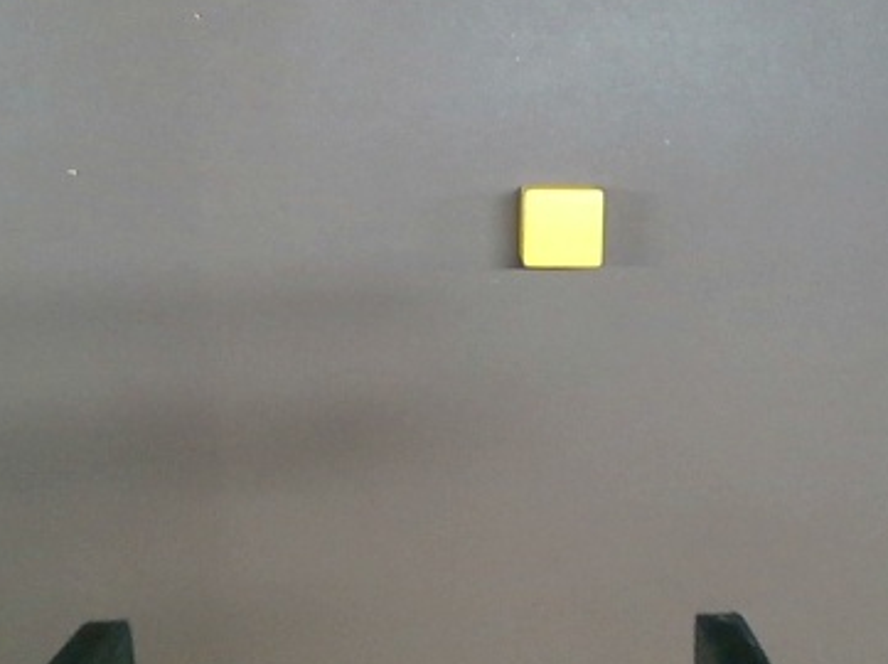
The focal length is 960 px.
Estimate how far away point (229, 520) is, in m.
0.695
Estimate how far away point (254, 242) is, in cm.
66.4
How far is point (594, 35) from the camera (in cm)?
64.2
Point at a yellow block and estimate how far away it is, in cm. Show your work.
Pixel: (562, 215)
Opposite edges: (520, 227), (603, 227)
Apparent span = 603 − 520 = 83 px
Actual span ≈ 5.6 cm
Depth = focal length × actual span / apparent span = 960 × 5.6 / 83 = 64.8 cm
